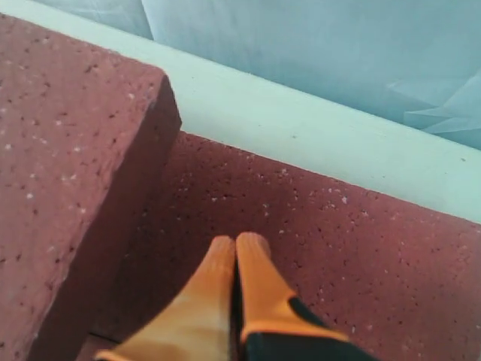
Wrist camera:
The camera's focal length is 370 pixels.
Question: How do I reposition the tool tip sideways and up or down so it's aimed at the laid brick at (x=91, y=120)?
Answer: Move 5 cm left and 4 cm up.

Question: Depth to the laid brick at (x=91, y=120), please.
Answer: Looks like 12 cm.

